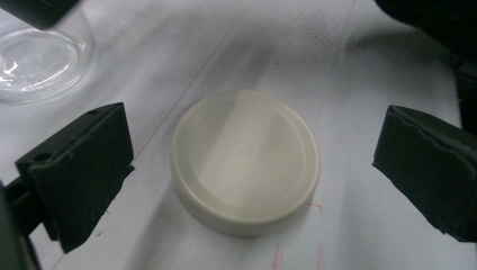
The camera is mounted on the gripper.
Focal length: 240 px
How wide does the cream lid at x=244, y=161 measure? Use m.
0.078 metres
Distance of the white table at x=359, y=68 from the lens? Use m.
0.209 metres
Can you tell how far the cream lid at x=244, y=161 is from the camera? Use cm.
12.7 centimetres
